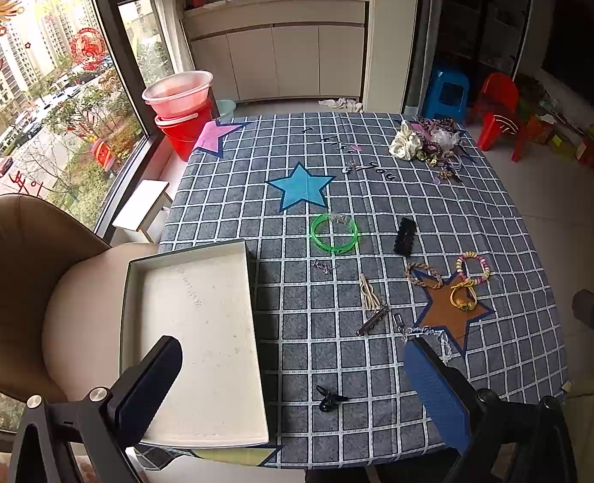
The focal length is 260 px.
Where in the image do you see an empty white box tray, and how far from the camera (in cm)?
(198,347), 33.2 cm

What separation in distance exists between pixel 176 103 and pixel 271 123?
838 mm

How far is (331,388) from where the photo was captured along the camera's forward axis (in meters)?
0.302

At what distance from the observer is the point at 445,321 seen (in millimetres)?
339

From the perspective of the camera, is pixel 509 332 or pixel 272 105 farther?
pixel 272 105

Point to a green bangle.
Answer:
(334,234)

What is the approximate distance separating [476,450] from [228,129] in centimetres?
73.2

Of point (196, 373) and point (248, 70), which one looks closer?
point (196, 373)

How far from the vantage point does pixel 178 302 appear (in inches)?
14.62

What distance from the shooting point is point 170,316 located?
1.180 ft

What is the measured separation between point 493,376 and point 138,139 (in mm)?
1810

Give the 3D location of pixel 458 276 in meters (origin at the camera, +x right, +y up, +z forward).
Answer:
(0.269, -0.054, 0.379)

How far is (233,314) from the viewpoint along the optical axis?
361mm

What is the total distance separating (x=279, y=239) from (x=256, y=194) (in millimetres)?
117

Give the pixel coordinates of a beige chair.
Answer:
(10,286)

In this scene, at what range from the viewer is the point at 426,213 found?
0.454 meters

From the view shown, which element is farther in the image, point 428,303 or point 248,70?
point 248,70

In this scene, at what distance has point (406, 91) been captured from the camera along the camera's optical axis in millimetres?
1488

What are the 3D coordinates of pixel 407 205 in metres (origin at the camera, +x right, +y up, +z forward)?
(0.206, 0.069, 0.465)

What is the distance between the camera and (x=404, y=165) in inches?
20.84

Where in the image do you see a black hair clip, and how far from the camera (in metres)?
(405, 236), 0.424 metres
